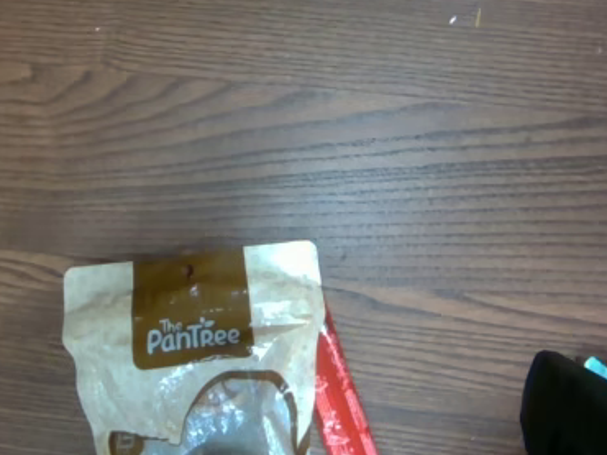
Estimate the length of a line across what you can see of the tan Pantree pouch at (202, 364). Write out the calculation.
Actual size ≈ 14.2 cm
Edge pixels: (76, 364), (314, 364)
Apparent size = 314 - 76 = 238 px
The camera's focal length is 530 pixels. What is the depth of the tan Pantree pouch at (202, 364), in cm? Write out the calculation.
Distance from the camera = focal length × actual size / apparent size = 530 × 14.2 / 238 = 31.6 cm
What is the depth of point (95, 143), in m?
0.345
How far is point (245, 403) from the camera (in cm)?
30.8
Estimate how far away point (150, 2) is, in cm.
35.4
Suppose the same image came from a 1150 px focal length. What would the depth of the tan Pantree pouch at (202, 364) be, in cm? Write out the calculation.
Distance from the camera = focal length × actual size / apparent size = 1150 × 14.2 / 238 = 68.6 cm
